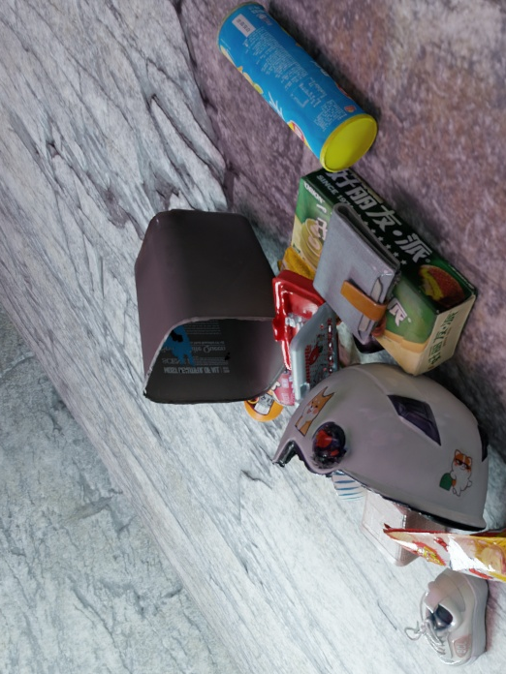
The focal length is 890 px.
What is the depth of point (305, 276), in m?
1.146
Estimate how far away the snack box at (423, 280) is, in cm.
99.5
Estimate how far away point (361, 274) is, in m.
0.931
